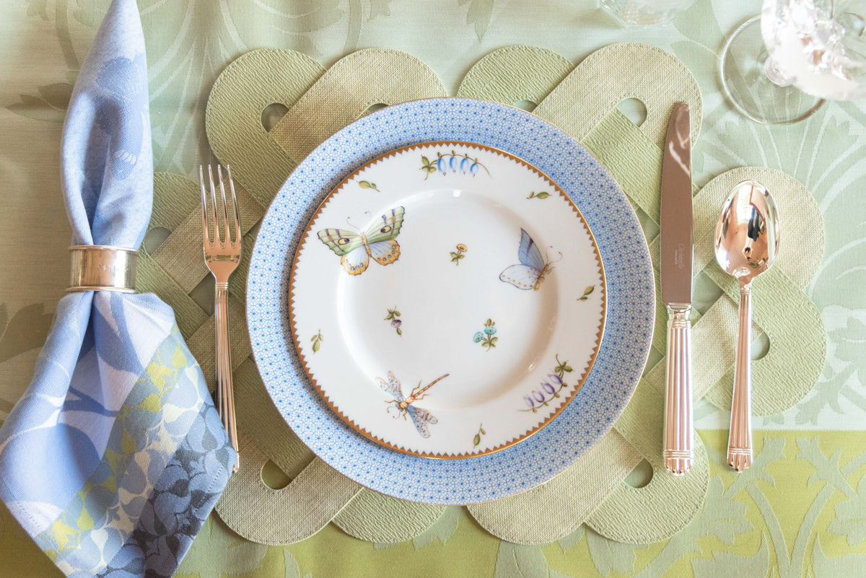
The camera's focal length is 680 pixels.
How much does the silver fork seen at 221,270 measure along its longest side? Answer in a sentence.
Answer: The longest side of the silver fork seen at 221,270 is approximately 20.4 centimeters.
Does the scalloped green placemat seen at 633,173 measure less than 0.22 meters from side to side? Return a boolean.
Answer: False
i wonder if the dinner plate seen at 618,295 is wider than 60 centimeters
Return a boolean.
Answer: False
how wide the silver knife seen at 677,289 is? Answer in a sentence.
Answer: In reality, the silver knife seen at 677,289 is 1.9 centimeters wide.
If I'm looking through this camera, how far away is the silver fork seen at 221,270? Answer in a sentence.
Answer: The silver fork seen at 221,270 is at a depth of 45.8 centimeters.
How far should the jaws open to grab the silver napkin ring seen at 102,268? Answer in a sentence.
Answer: In reality, the silver napkin ring seen at 102,268 is 4.0 centimeters wide.
